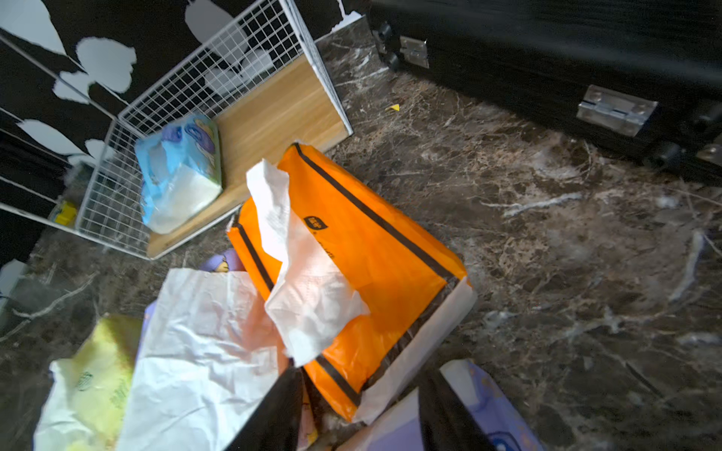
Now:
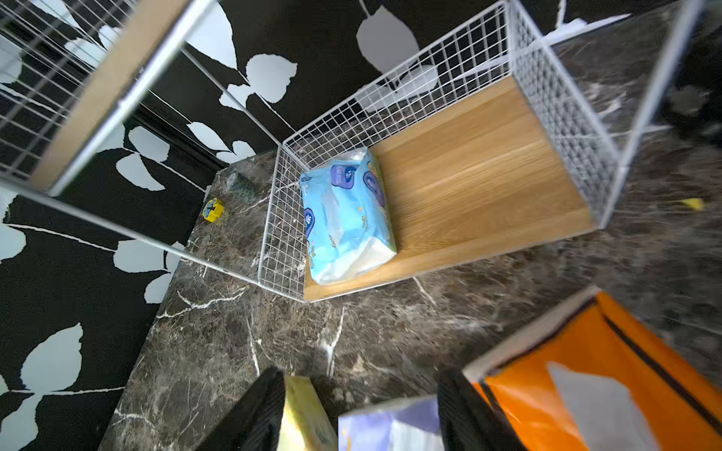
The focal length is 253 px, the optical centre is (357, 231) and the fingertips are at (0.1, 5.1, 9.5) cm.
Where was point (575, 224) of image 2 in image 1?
[334, 132]
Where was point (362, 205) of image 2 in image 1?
[185, 149]
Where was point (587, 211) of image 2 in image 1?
[341, 122]
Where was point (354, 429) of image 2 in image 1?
[151, 307]
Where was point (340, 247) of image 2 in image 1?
[161, 183]
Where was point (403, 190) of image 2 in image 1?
[234, 143]
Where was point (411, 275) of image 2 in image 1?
[237, 203]
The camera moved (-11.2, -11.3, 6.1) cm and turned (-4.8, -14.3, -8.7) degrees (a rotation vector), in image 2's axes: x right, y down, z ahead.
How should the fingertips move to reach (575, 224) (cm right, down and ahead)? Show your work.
Match in image 1: (334, 132)
Lens distortion: small
Corrected for the turn = (334, 132) rotated by (4.8, 14.3, 8.7) degrees = (416, 107)
Parallax in x = 416 - 575 = -159 px
Pixels from centre = 416 - 357 = 59 px
Depth = (focal length * move right - pixels from centre * move ahead) / parallax = (253 * (-11.2) - 59 * 6.1) / (-159) = (-2833.6 - 359.9) / (-159) = -3193.5 / (-159) = 20.1 cm
Right of the camera = (x - centre x) * depth / focal length = (575 - 357) * 20.1 / 253 = 17.3 cm
Down from the camera = (y - centre y) * depth / focal length = (224 - 231) * 20.1 / 253 = -0.6 cm
From the fingertips = (right, down, depth) - fingertips = (17.3, -0.6, 20.1) - (0.1, 5.1, 9.5) = (17.2, -5.7, 10.6) cm
Would the fingertips close on that exact spot? no
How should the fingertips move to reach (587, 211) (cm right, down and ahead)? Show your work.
Match in image 1: (341, 122)
Lens distortion: small
Corrected for the turn = (341, 122) rotated by (4.8, 14.3, 8.7) degrees = (425, 96)
Parallax in x = 425 - 587 = -162 px
Pixels from centre = 425 - 357 = 68 px
Depth = (focal length * move right - pixels from centre * move ahead) / parallax = (253 * (-11.2) - 68 * 6.1) / (-162) = (-2833.6 - 414.8) / (-162) = -3248.4 / (-162) = 20.1 cm
Right of the camera = (x - centre x) * depth / focal length = (587 - 357) * 20.1 / 253 = 18.3 cm
Down from the camera = (y - centre y) * depth / focal length = (211 - 231) * 20.1 / 253 = -1.6 cm
From the fingertips = (right, down, depth) - fingertips = (18.3, -1.6, 20.1) - (0.1, 5.1, 9.5) = (18.2, -6.7, 10.6) cm
Would the fingertips close on that exact spot? no
